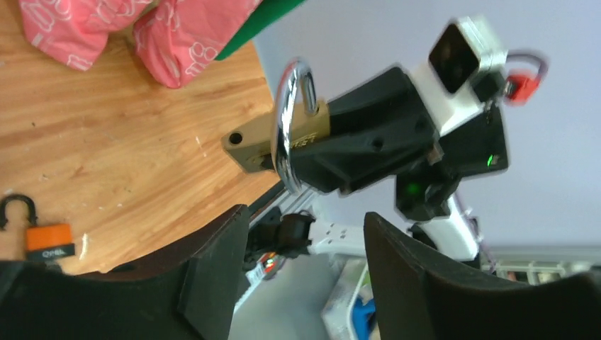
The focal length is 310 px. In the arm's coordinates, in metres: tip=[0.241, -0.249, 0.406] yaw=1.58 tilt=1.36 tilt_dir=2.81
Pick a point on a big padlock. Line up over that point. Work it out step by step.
Big padlock: pixel (49, 239)
Spot straight below the gripper: (27, 238)
Error right in the image: about 0.019 m
Error up in the image: about 0.001 m
Image right, in the arm's axes = (cos(yaw), sin(yaw)) = (cos(1.58), sin(1.58)) = (-0.009, 1.000)
Image up, in the arm's axes = (-sin(yaw), cos(yaw)) = (-1.000, -0.009)
Move = error right * image right + error up * image up = 0.019 * (-0.009, 1.000) + 0.001 * (-1.000, -0.009) = (-0.001, 0.019) m
Target = tip + move = (0.241, -0.249) + (-0.001, 0.019) = (0.240, -0.230) m
Length of the move = sqrt((-0.001)^2 + 0.019^2) = 0.019 m
Lined up before the move (within 0.02 m)? 0.019 < 0.02, so yes
